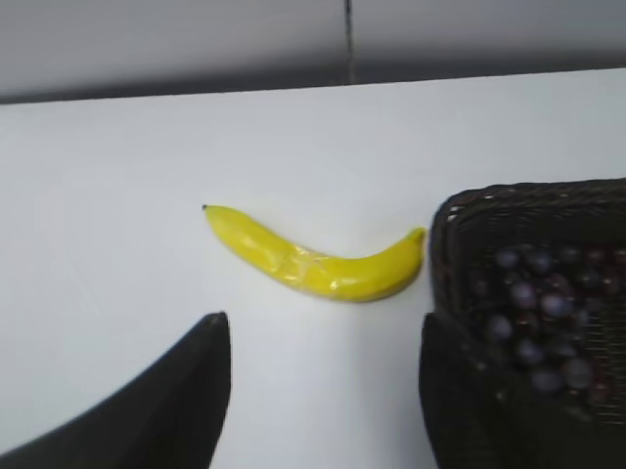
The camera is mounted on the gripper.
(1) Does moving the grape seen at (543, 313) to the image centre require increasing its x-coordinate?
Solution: no
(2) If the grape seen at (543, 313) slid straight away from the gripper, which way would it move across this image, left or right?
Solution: right
